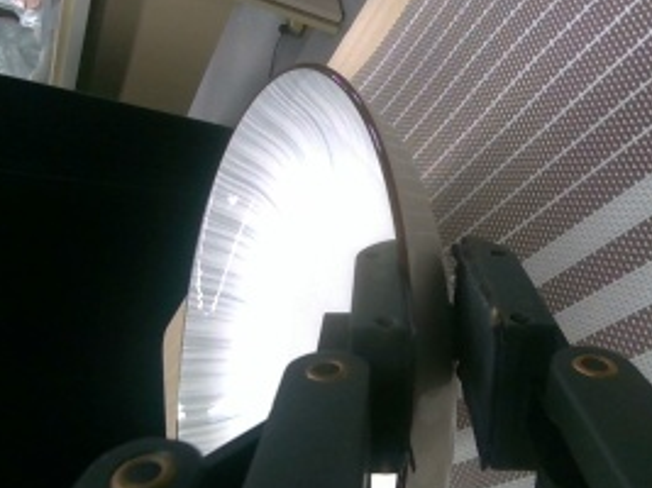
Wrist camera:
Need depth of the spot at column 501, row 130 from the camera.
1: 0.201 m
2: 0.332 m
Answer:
1: 0.201 m
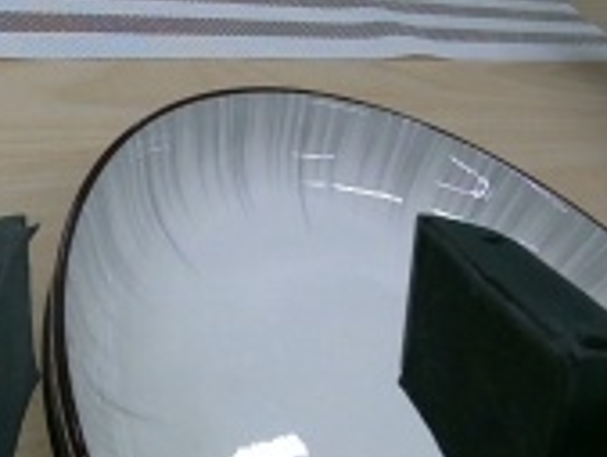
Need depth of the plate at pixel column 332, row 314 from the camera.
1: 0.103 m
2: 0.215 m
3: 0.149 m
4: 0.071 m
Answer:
2: 0.215 m
